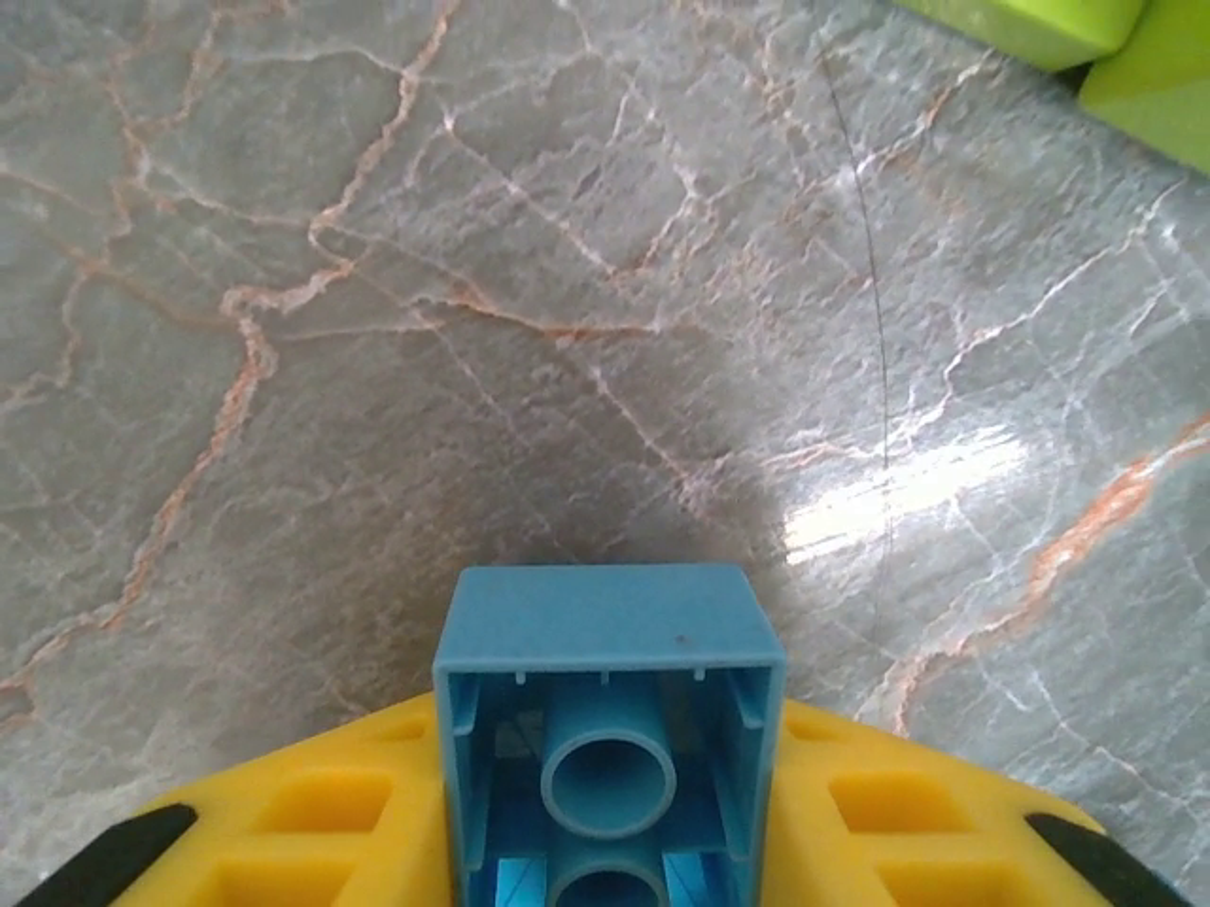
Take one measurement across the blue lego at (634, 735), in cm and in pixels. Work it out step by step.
Actual size ≈ 3.1 cm
Endpoints: (441, 735), (774, 735)
Apparent size = 774 - 441 = 333 px
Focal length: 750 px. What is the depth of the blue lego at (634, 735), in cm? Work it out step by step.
Depth = focal length * actual size / apparent size = 750 * 3.1 / 333 = 7.0 cm
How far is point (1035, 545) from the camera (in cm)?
9.7
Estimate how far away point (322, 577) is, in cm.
8.8
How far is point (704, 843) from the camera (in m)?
0.079
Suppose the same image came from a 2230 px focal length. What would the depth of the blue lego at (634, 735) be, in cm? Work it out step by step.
Depth = focal length * actual size / apparent size = 2230 * 3.1 / 333 = 20.8 cm
